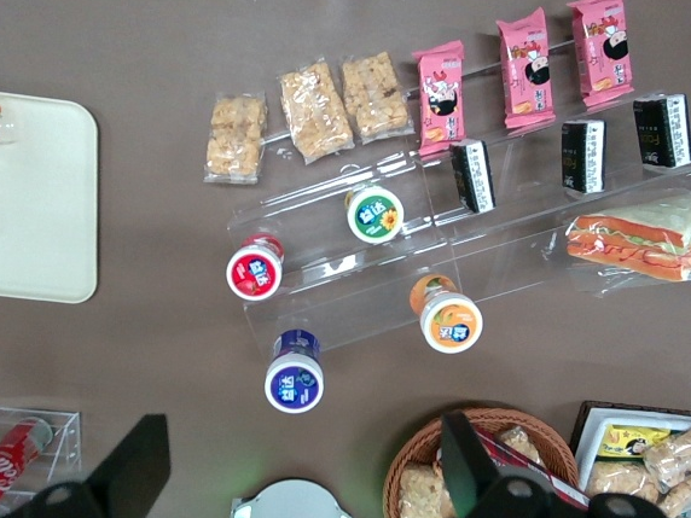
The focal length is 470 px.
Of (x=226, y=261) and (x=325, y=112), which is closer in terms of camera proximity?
(x=325, y=112)

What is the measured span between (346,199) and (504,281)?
0.835 ft

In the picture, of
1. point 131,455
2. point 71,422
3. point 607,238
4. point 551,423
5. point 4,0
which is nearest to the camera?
point 131,455

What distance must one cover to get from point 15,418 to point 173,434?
22.6cm

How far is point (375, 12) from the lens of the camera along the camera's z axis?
56.8 cm

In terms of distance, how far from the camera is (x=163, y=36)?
1.838 ft

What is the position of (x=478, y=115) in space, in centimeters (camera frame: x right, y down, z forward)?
(17.3, -18.7, 60.5)

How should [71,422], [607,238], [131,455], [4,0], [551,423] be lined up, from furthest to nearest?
1. [551,423]
2. [71,422]
3. [4,0]
4. [607,238]
5. [131,455]

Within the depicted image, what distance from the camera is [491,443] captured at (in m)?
0.642

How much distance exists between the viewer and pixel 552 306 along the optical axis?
2.220ft

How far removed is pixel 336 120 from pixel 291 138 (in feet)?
0.242

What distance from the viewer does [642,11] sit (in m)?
0.583

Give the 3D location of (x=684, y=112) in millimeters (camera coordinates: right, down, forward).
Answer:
(357, -154, 490)

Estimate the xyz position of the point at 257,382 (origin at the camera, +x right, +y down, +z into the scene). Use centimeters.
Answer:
(-12.8, 18.1, 68.0)

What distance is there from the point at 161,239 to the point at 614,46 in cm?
60.3

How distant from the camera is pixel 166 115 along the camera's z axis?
22.94 inches

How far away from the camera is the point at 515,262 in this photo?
25.86 inches

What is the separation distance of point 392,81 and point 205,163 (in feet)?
0.841

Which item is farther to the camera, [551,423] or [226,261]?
[551,423]

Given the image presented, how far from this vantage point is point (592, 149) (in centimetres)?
48.4

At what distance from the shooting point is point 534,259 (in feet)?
2.155

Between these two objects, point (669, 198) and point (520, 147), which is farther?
point (520, 147)

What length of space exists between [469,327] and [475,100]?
1.060 ft
